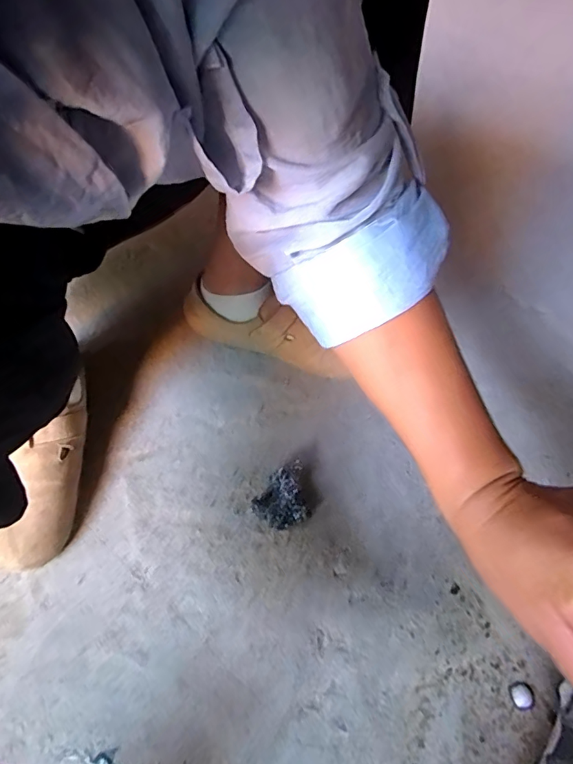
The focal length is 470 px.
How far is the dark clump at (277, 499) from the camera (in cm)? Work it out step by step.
Endpoints: (286, 463), (286, 529)
Physical size ≈ 6.7 cm
Size in the image = 529 - 463 = 66 px
Distance from the camera = focal length · physical size / size in the image = 470 · 6.7 / 66 = 47.7 cm
